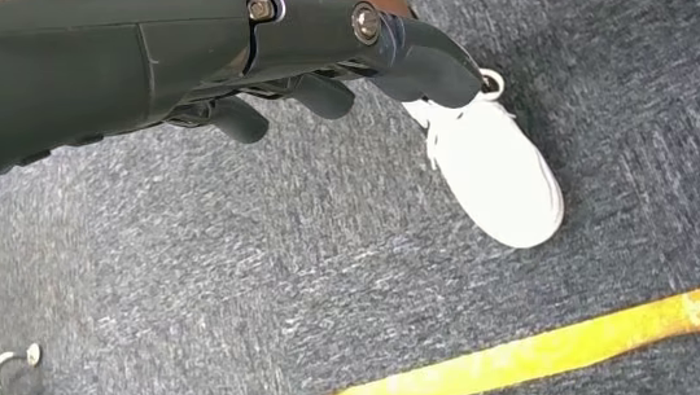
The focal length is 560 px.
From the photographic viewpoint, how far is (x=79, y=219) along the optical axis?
37.12 inches

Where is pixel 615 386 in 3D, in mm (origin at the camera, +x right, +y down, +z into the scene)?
(217, 156, 463)

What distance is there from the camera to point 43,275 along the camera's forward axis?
97.4 cm

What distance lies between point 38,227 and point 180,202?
402 mm

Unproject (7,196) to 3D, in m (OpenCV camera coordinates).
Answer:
(-0.704, -0.003, 1.101)

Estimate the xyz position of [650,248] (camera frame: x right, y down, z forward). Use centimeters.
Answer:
(24.6, 4.2, 47.3)

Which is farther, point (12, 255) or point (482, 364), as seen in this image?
point (12, 255)

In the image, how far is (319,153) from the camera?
68.3 cm

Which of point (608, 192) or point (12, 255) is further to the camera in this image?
point (12, 255)

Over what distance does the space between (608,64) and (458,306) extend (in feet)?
0.85

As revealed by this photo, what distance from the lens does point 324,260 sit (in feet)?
2.12

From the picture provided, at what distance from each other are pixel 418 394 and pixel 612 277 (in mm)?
211

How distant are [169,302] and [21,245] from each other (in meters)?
0.46

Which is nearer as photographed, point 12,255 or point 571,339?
point 571,339

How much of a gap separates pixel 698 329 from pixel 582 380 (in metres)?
0.10

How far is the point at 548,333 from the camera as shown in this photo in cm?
49.9

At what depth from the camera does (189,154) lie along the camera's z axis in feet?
2.67

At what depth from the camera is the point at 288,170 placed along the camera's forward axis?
70.6 cm

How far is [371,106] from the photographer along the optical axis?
2.147 ft

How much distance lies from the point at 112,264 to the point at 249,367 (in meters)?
0.34

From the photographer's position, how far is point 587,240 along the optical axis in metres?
0.50
